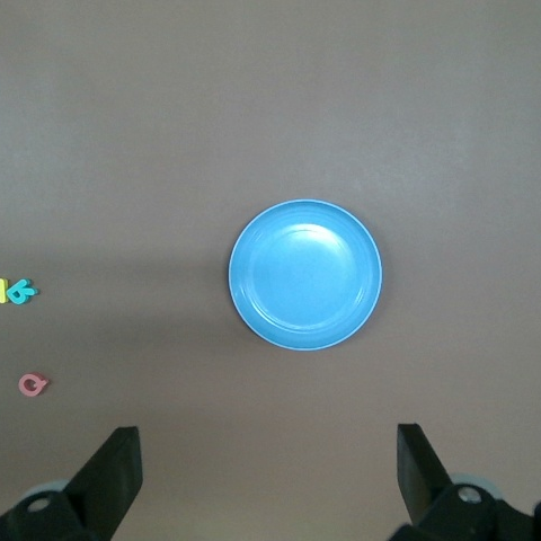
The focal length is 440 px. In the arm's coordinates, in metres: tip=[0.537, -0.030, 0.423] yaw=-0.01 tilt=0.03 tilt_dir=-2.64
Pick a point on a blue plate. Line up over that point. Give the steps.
Blue plate: pixel (307, 274)
Spot straight below the gripper: (296, 275)
Error right in the image ≈ 0.014 m
Error up in the image ≈ 0.001 m
Image right, in the arm's axes = (cos(yaw), sin(yaw)) = (cos(-0.01), sin(-0.01)) = (1.000, -0.010)
Image up, in the arm's axes = (-sin(yaw), cos(yaw)) = (0.010, 1.000)
Move = error right × image right + error up × image up = 0.014 × (1.000, -0.010) + 0.001 × (0.010, 1.000) = (0.014, 0.001) m
Goal = tip + move = (0.537, -0.030) + (0.014, 0.001) = (0.551, -0.029) m
Length of the move = √(0.014² + 0.001²) = 0.014 m
Lined up to begin with (within 0.02 m)? 0.014 < 0.02, so yes
